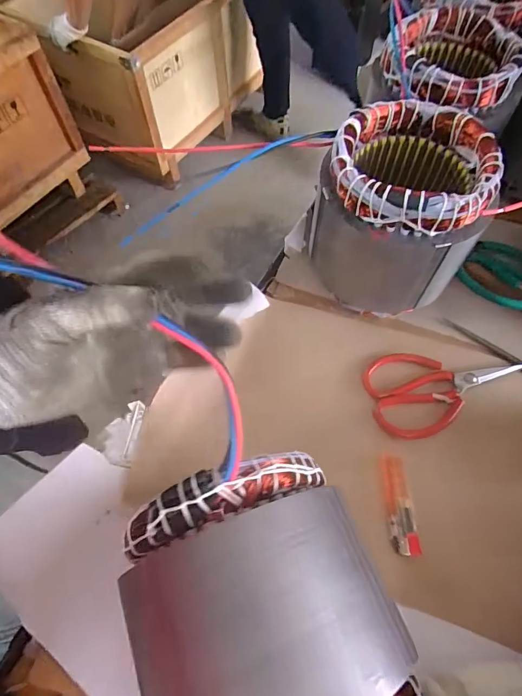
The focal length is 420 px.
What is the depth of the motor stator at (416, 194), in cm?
41.2
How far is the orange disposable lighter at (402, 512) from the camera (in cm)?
36.7
